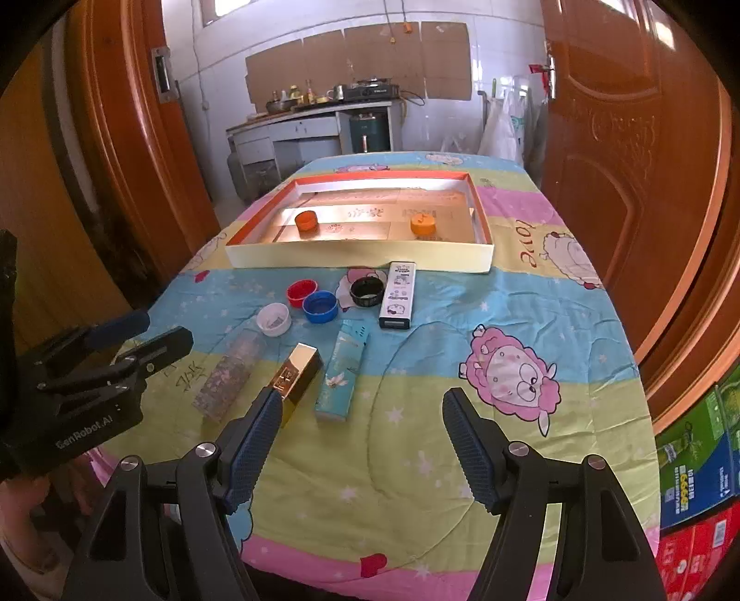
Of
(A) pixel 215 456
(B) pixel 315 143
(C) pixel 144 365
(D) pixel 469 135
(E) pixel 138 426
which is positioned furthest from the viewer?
(B) pixel 315 143

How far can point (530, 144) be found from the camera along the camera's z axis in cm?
120.6

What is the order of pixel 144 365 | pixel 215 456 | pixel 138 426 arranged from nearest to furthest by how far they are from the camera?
pixel 215 456 < pixel 144 365 < pixel 138 426

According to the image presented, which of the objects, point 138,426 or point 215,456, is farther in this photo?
point 138,426

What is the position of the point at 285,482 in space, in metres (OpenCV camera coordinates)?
(-0.049, 0.102, 0.149)

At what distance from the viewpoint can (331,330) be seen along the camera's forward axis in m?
0.235

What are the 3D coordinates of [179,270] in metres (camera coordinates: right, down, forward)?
(-0.277, -0.069, 0.357)

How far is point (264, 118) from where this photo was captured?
4.947 ft

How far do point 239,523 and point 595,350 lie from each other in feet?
0.970

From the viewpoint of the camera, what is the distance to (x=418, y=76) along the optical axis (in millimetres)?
1462

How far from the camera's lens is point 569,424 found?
14.7cm

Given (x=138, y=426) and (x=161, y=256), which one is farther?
(x=161, y=256)

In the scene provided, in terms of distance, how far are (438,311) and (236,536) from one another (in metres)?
0.227

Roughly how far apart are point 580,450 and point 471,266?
0.190 m

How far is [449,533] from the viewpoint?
118 millimetres

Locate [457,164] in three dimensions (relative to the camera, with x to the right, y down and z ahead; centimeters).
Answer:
(19.9, -32.8, 53.1)

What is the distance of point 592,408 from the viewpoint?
15.0 centimetres

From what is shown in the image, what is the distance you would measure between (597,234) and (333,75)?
6.844ft

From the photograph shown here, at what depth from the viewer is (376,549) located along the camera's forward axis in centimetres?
11.6

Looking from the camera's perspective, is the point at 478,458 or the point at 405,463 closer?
the point at 478,458

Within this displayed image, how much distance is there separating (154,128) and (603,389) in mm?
567

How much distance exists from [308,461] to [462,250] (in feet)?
0.709

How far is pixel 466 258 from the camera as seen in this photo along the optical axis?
0.254 meters
